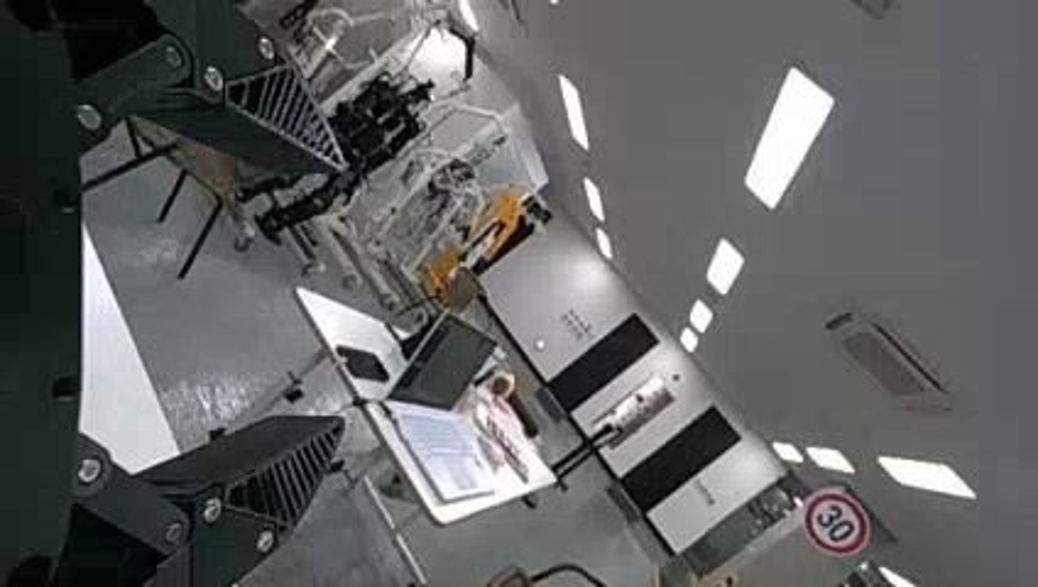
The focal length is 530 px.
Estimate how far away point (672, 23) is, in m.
3.214
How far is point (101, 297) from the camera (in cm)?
51.7
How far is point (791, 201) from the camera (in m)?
3.438
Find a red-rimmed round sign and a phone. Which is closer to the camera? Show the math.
Red-rimmed round sign: at (838, 524), depth ≈ 400.8 cm
Phone: at (365, 368), depth ≈ 114.2 cm
Comparison: 114.2 < 400.8
Answer: phone
